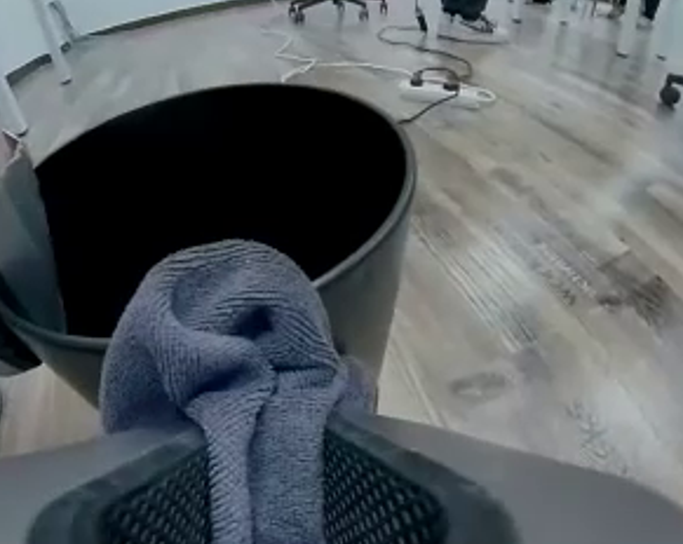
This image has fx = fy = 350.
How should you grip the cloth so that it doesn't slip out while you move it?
Pinch a thick fold firmly
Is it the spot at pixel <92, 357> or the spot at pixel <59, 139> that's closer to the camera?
The spot at pixel <92, 357>.
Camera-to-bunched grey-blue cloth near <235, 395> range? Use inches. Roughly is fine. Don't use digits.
Four inches.
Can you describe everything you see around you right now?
A bunched grey-blue cloth is held in my gripper, next to a dark round bin with a black interior. The floor has a worn wood-plank look. In the background there are cables, a white power strip, and the legs and wheels of office furniture.
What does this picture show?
It shows a gripper holding a ribbed cloth beside an open dark bin in a room with a wood-look floor.
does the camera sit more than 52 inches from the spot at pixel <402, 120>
No.
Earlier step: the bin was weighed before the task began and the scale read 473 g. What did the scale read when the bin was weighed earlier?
The scale read 473 g.
